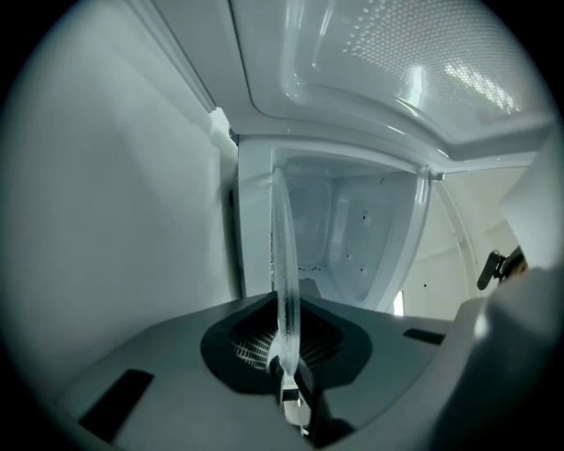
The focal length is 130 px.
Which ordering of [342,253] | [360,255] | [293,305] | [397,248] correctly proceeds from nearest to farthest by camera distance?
[293,305]
[397,248]
[360,255]
[342,253]

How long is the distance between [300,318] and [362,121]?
0.136m

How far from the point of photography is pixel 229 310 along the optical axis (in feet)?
0.229

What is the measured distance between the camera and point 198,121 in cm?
6.4

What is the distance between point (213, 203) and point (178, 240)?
2.00 inches

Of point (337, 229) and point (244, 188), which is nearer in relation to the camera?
point (244, 188)

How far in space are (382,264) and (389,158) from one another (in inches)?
5.99

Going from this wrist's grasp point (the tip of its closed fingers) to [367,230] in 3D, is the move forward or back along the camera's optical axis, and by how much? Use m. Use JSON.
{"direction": "forward", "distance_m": 0.129}

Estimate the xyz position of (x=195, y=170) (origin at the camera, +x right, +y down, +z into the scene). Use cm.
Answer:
(-5.9, -3.8, 7.5)

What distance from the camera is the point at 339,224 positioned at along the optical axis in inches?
13.71

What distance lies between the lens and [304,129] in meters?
0.081

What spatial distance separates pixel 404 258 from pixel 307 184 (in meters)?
0.279

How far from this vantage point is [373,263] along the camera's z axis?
20.2 cm

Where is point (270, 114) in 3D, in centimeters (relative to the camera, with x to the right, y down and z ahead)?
(-0.7, -6.7, 6.4)

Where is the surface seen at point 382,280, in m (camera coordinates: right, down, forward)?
(0.151, 0.082, 0.167)

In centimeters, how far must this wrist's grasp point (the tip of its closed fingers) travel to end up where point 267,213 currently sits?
6.9

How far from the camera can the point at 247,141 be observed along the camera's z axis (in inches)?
3.73

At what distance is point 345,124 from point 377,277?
0.706 ft

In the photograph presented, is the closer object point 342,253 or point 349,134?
point 349,134

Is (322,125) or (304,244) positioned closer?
(322,125)

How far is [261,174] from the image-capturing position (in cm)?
10.5

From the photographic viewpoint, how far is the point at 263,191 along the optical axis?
0.369ft

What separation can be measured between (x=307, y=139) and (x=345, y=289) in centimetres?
31.7

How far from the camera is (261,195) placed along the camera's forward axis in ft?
0.361

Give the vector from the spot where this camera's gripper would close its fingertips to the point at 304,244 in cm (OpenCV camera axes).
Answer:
(5.7, 0.0, 29.4)

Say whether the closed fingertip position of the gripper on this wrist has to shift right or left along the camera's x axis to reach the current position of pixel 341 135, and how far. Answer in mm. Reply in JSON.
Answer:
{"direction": "right", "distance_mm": 35}

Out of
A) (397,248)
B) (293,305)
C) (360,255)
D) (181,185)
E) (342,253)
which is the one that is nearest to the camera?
(181,185)
